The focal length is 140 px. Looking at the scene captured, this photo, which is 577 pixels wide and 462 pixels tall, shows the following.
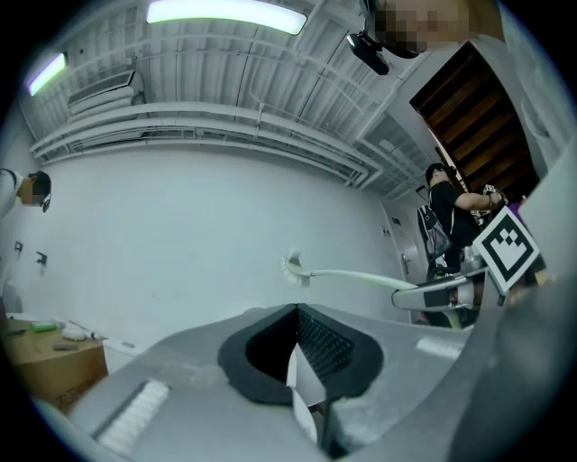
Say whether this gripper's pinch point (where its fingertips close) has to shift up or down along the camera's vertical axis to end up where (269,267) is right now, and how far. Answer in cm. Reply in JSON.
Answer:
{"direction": "down", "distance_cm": 19.0}

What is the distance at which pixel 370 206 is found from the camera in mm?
1844

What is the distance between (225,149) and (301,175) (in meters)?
0.92

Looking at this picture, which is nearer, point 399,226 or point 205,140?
point 205,140

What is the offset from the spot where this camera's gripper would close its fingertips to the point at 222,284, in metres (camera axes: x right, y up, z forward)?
(-0.450, -0.275, 0.682)

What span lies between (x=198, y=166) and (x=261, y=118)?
2.423 ft

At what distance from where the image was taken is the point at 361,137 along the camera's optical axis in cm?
119.6

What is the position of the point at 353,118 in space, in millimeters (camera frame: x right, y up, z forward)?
(724, 1328, 1208)

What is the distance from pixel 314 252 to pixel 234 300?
71.3 centimetres

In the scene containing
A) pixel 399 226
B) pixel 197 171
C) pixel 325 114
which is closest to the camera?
pixel 197 171

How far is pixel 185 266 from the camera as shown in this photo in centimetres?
74.7

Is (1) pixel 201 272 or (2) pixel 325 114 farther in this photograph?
(2) pixel 325 114

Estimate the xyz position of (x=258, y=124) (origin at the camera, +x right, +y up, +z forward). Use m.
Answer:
(-0.307, 1.032, 1.057)

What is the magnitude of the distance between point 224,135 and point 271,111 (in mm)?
563

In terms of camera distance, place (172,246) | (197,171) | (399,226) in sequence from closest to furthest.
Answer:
(172,246) → (197,171) → (399,226)

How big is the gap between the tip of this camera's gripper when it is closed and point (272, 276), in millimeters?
871

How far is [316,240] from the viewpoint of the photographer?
47.51 inches

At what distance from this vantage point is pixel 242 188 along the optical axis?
1157 mm

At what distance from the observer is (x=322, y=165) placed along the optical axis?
1502 millimetres

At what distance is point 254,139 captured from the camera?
124.7cm

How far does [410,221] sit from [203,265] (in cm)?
347.3

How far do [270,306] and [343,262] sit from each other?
0.76 meters

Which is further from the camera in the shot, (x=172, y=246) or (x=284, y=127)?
(x=284, y=127)

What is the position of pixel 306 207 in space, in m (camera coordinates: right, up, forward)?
(0.150, 0.265, 1.330)

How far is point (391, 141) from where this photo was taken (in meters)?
1.31

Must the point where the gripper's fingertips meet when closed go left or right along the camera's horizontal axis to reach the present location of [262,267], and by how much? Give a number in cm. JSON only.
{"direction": "left", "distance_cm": 20.7}

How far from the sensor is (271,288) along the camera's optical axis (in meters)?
0.90
